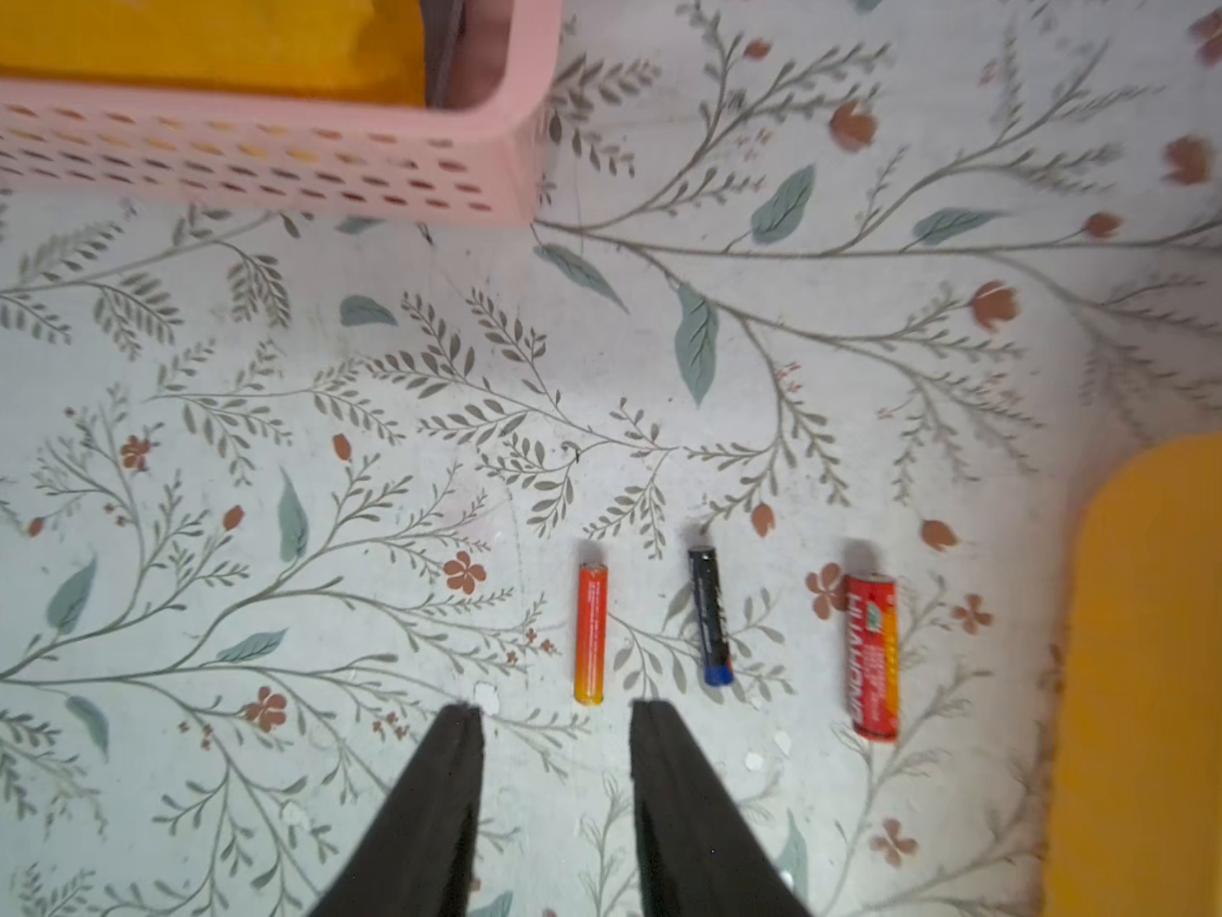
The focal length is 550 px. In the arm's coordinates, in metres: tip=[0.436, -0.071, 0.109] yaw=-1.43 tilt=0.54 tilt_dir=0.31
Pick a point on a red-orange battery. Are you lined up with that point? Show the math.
Red-orange battery: at (594, 576)
Where the gripper would land: (602, 592)
Error right in the picture ≈ -0.002 m
Error up in the picture ≈ 0.005 m
Picture right, in the arm's axes = (cos(yaw), sin(yaw)) = (cos(-1.43), sin(-1.43)) = (0.140, -0.990)
Picture up, in the arm's axes = (-sin(yaw), cos(yaw)) = (0.990, 0.140)
Move = error right × picture right + error up × picture up = -0.002 × (0.140, -0.990) + 0.005 × (0.990, 0.140) = (0.005, 0.003) m
Goal = tip + move = (0.436, -0.071) + (0.005, 0.003) = (0.441, -0.068) m
Distance to move = √(0.005² + 0.003²) = 0.006 m
Lined up (within 0.02 m)? 0.006 < 0.02, so yes
